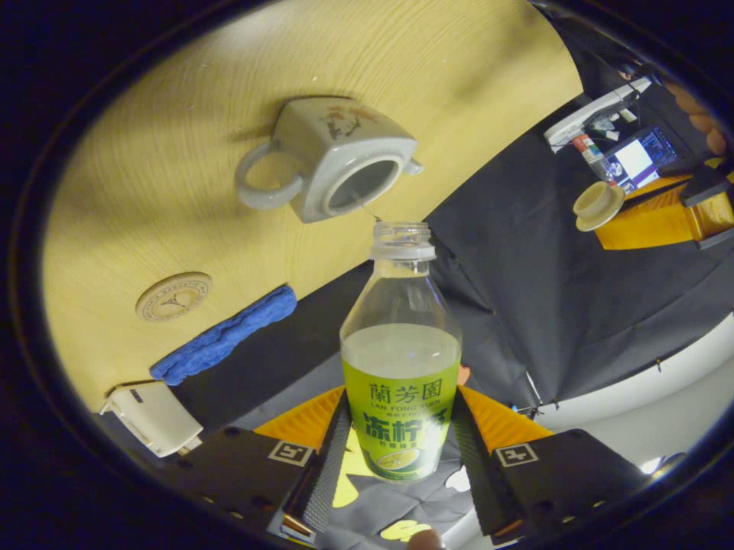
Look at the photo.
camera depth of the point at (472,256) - 756 mm
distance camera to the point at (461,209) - 719 mm
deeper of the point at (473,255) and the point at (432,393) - the point at (473,255)
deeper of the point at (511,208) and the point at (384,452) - the point at (511,208)
